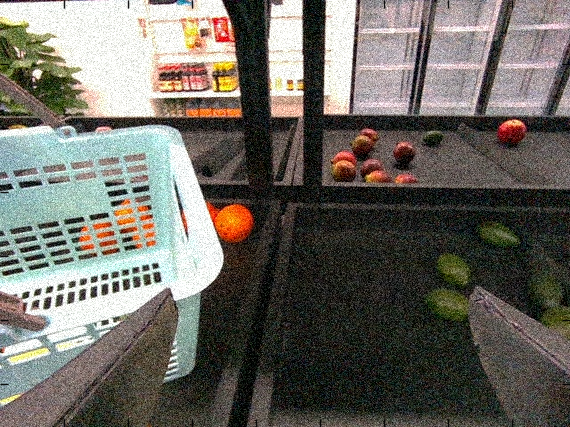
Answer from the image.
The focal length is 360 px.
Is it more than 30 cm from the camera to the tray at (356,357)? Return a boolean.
True
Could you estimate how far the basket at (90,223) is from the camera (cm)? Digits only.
46.3
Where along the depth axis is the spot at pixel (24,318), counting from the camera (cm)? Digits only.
20.9
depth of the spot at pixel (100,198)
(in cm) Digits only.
45.1
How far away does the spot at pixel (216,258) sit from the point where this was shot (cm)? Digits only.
28.2
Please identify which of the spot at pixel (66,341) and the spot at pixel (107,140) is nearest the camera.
spot at pixel (66,341)
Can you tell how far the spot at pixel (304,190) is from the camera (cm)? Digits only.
89.4
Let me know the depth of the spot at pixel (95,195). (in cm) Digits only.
44.6
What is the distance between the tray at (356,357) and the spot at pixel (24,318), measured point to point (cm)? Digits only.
50.1
